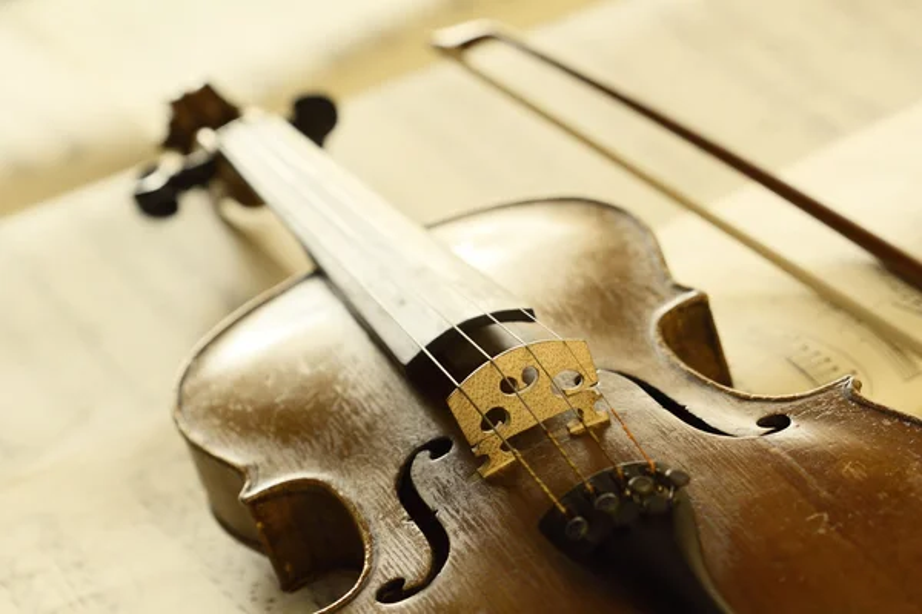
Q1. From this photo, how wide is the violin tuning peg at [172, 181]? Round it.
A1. 2 cm

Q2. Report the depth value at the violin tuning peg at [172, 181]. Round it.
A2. 65 cm

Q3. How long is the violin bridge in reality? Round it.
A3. 4 cm

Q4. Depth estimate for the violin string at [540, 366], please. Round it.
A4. 45 cm

